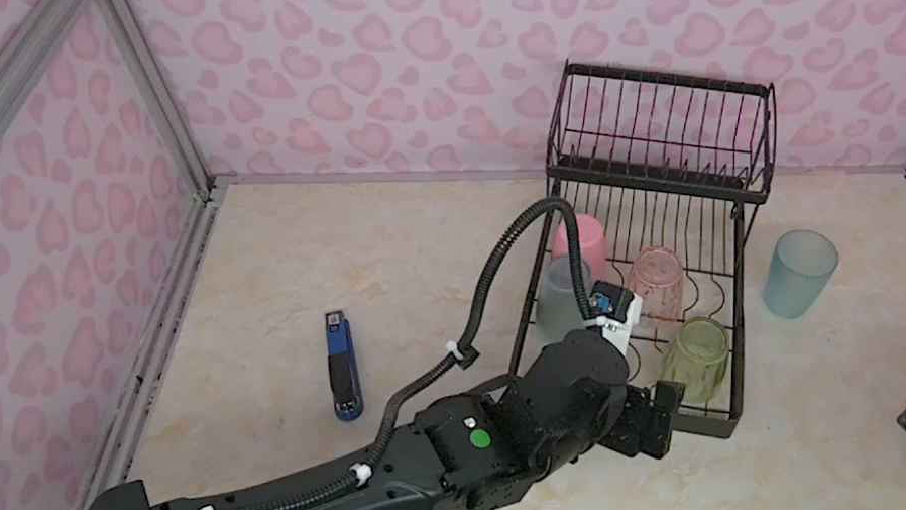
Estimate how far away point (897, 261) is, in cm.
112.6
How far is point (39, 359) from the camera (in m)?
0.883
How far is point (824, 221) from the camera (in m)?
1.186
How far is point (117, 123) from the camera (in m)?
1.047
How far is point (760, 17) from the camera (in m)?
1.055
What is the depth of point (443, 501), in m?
0.513
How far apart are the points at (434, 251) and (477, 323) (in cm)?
54.8
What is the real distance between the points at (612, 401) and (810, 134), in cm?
81.9
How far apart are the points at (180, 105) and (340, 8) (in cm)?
31.7
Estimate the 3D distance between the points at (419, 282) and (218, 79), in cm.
42.5
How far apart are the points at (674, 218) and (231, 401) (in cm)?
67.4
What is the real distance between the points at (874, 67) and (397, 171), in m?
0.756
